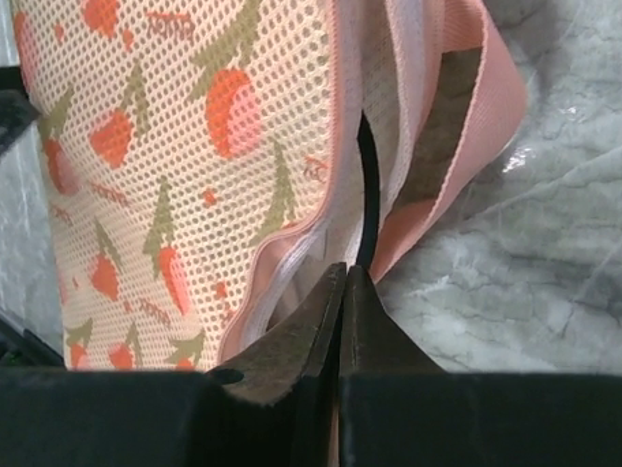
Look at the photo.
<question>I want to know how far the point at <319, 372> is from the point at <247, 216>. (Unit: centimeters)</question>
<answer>9.3cm.</answer>
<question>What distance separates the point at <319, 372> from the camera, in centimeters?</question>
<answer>7.8cm.</answer>
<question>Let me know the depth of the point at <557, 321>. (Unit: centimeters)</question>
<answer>14.7cm.</answer>
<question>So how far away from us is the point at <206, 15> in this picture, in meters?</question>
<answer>0.142m.</answer>
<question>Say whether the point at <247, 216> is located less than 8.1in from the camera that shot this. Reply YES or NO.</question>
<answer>YES.</answer>
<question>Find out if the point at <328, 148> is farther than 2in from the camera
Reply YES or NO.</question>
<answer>YES.</answer>
